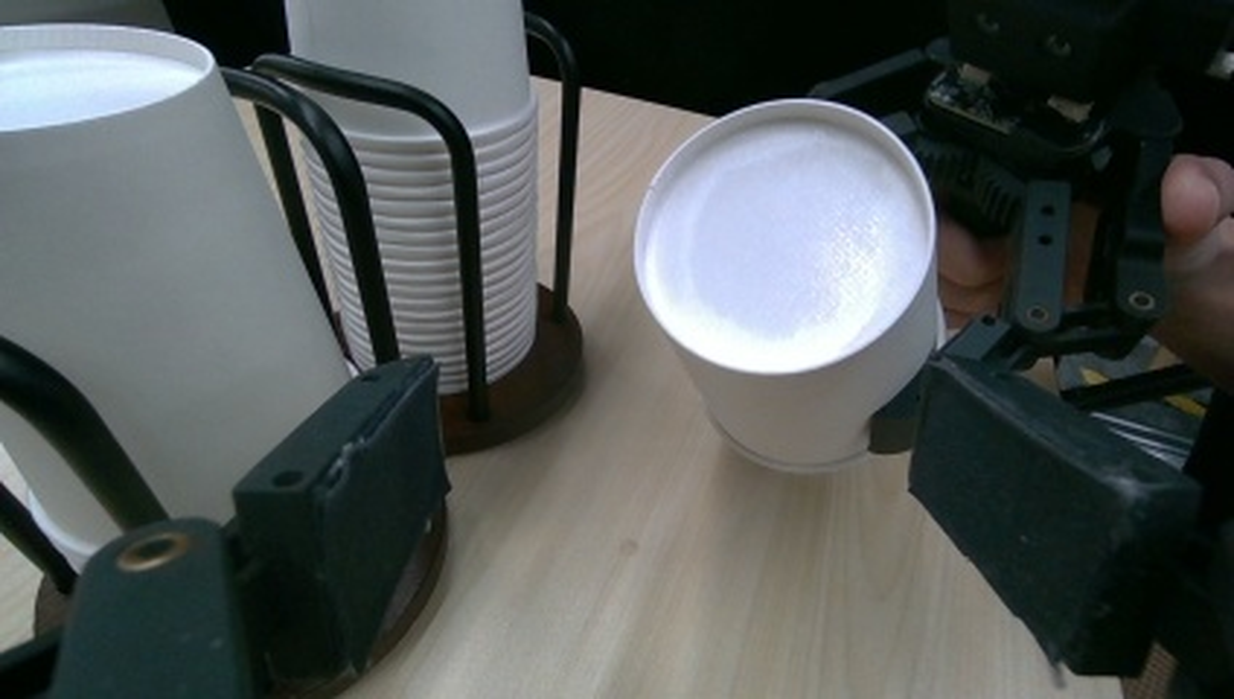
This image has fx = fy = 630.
Operator: What's the minimum gripper opening that fits around the cup seen at (787, 214)? No need to be exact.
Robot: 5 centimeters
Operator: Depth to the cup seen at (787, 214), please. No need to be exact.
Robot: 12 centimeters
